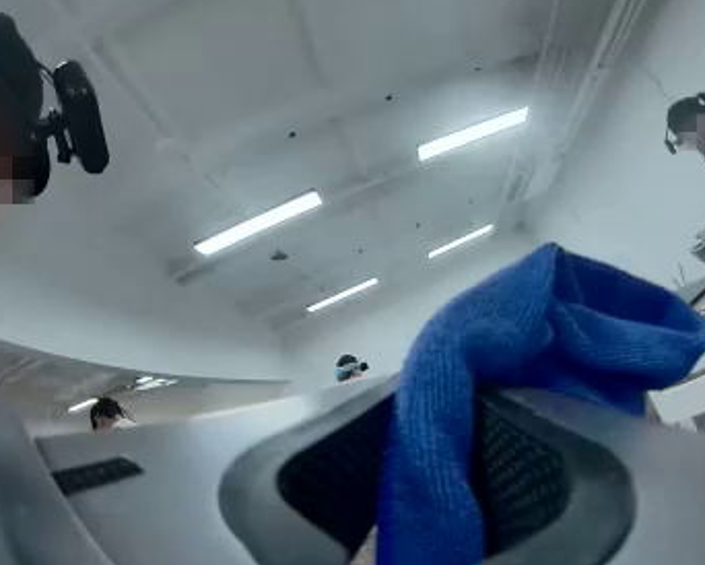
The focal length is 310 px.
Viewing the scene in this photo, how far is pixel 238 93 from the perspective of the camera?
2.477 m

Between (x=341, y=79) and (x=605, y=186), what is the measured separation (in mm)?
3627

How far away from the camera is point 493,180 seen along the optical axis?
448.6 cm

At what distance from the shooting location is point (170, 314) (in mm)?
3887

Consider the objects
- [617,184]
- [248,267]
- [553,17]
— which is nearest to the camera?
[553,17]

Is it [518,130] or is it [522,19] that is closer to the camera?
[522,19]

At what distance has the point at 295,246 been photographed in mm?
4556

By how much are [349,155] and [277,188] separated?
91.7 cm

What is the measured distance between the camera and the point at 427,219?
496.5cm

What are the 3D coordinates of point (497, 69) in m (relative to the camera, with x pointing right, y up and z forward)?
(1.555, 2.416, 2.713)

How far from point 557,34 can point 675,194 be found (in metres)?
2.250

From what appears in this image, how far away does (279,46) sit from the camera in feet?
7.185

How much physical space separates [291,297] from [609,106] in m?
5.652

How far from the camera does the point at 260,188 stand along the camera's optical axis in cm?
348.9

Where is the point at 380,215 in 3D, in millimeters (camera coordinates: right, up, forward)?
(390, 977, 4508)

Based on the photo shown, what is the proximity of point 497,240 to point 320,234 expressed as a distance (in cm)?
376.1

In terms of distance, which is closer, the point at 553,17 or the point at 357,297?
the point at 553,17

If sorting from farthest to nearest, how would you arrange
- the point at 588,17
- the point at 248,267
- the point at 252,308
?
the point at 252,308
the point at 248,267
the point at 588,17

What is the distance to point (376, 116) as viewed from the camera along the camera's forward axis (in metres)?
3.026

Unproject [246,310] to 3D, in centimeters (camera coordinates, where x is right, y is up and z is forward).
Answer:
(-183.2, -50.0, 554.7)

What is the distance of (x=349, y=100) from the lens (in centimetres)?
278.8

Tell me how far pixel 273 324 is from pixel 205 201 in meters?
3.411

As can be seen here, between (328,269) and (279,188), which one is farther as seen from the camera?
(328,269)
